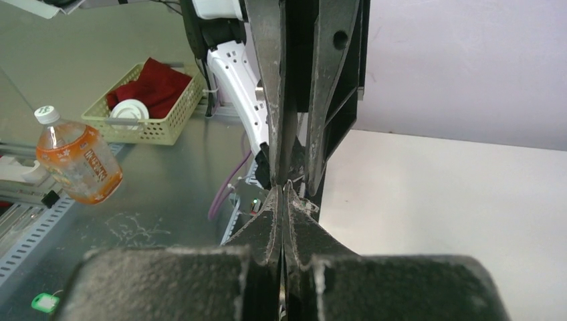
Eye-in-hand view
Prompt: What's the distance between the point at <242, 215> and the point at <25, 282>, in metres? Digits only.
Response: 0.368

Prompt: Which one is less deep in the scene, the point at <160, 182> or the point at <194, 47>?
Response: point at <194, 47>

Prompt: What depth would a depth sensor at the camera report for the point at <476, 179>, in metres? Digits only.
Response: 0.607

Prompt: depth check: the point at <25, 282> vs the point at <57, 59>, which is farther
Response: point at <57, 59>

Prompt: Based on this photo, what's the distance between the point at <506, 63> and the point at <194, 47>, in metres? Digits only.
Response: 0.643

